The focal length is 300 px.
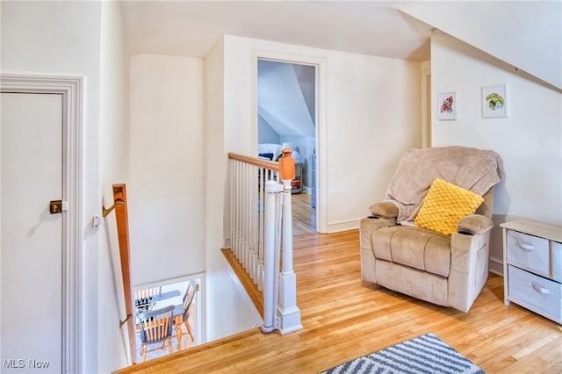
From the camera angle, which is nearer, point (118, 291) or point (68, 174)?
point (68, 174)

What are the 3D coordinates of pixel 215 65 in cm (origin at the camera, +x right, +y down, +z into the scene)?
(-74, -138, 341)

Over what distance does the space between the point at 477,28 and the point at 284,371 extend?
9.11 feet

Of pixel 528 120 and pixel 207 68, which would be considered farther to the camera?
pixel 207 68

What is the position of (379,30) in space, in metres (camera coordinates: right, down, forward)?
(0.98, -1.56, 2.98)

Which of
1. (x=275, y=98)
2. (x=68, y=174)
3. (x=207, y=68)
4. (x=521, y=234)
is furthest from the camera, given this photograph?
(x=275, y=98)

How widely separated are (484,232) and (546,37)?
1390 mm

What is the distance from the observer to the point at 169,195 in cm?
400

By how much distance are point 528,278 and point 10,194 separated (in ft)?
9.85

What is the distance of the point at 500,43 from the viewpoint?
7.43ft

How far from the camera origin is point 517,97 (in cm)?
242

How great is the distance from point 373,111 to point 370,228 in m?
2.13

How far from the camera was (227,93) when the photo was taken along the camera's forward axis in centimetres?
310

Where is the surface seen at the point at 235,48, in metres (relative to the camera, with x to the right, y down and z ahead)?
(-0.47, -1.43, 3.10)

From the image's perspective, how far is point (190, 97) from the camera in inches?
157

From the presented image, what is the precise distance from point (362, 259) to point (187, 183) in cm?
267

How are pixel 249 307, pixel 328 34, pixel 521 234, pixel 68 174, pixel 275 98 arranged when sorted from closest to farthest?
pixel 68 174, pixel 521 234, pixel 249 307, pixel 328 34, pixel 275 98

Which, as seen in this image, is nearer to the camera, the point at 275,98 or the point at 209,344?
the point at 209,344

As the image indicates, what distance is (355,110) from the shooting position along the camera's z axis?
3.77 meters

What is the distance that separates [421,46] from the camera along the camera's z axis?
3443mm

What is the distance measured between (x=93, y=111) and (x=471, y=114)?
3.00 m

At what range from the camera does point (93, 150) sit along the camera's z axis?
161cm

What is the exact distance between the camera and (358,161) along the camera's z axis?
3844 mm
